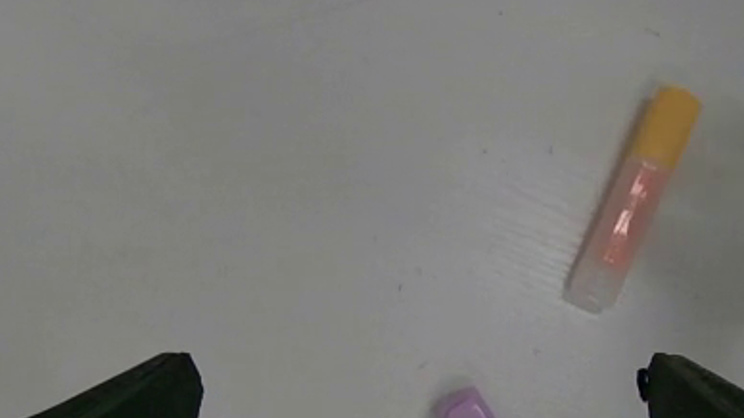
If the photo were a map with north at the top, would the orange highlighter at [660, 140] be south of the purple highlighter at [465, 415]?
No
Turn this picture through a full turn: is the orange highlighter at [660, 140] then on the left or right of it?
Right
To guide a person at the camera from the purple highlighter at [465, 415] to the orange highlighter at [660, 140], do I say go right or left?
Right
